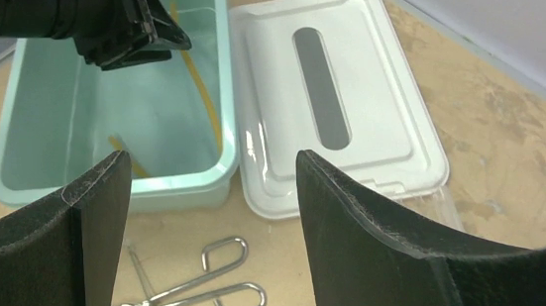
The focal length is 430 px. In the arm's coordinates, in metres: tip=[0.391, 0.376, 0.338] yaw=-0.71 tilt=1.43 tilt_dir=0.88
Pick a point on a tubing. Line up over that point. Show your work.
Tubing: at (209, 104)
Going straight down, the gripper lands at: (261, 294)
Offset right in the picture ≈ -0.051 m
Offset up in the picture ≈ 0.212 m
Picture right, in the arm's axes = (cos(yaw), sin(yaw)) = (cos(-0.71), sin(-0.71)) = (0.758, -0.652)
Picture up, in the arm's axes = (-sin(yaw), cos(yaw)) = (0.652, 0.758)
Move = offset right · picture right + offset up · picture up = -0.051 · (0.758, -0.652) + 0.212 · (0.652, 0.758) = (0.100, 0.194) m
Goal = tip + move = (0.391, 0.376) + (0.100, 0.194) = (0.491, 0.570) m
Distance to move = √(0.100² + 0.194²) = 0.218 m
Already lined up (within 0.02 m)? 0.218 ≥ 0.02, so no
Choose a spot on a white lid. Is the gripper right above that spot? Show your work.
White lid: at (373, 67)
Going straight down, the gripper lands at: (261, 294)
Offset right in the picture ≈ 0.145 m
Offset up in the picture ≈ 0.244 m
Picture right, in the arm's axes = (cos(yaw), sin(yaw)) = (cos(-0.71), sin(-0.71)) = (0.758, -0.652)
Picture up, in the arm's axes = (-sin(yaw), cos(yaw)) = (0.652, 0.758)
Move = offset right · picture right + offset up · picture up = 0.145 · (0.758, -0.652) + 0.244 · (0.652, 0.758) = (0.269, 0.090) m
Goal = tip + move = (0.391, 0.376) + (0.269, 0.090) = (0.660, 0.466) m
Distance to move = √(0.269² + 0.090²) = 0.284 m
Lined up (within 0.02 m)? 0.284 ≥ 0.02, so no
